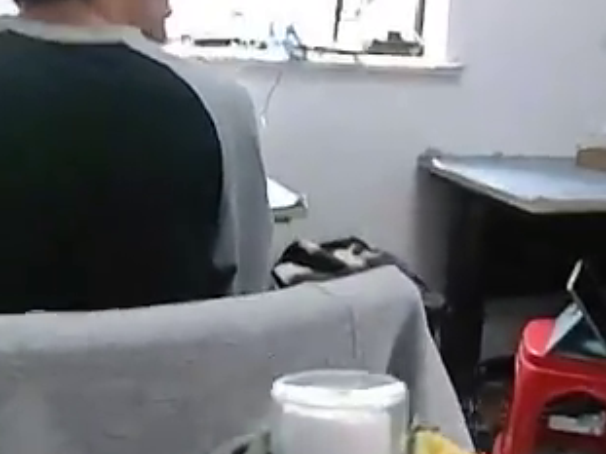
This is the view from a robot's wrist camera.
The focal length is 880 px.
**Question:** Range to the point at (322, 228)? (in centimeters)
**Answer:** It's about 223.9 cm away.

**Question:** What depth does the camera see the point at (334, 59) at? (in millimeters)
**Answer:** Roughly 2149 mm from the viewpoint.

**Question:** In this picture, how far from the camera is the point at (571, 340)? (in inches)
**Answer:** It's 67.6 in away.

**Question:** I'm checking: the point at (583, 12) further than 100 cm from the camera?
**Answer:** Yes

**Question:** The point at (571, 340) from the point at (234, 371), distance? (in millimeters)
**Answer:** Around 1355 mm, point to point.

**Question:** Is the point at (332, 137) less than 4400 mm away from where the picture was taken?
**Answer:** Yes

